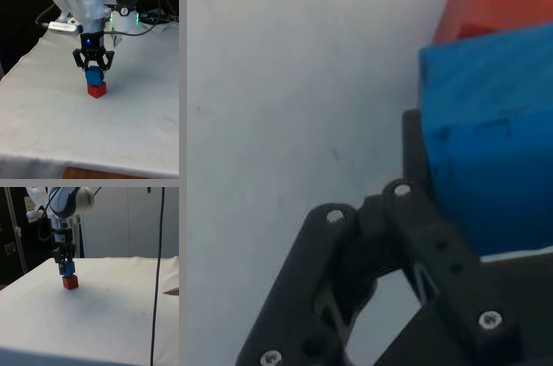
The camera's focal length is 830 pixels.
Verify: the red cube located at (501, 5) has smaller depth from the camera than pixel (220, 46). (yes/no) Yes
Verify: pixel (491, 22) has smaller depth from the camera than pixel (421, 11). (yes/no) Yes
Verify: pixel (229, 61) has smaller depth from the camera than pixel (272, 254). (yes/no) Yes
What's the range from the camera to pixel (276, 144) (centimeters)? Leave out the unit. 35.8
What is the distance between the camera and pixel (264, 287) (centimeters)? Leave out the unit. 40.8
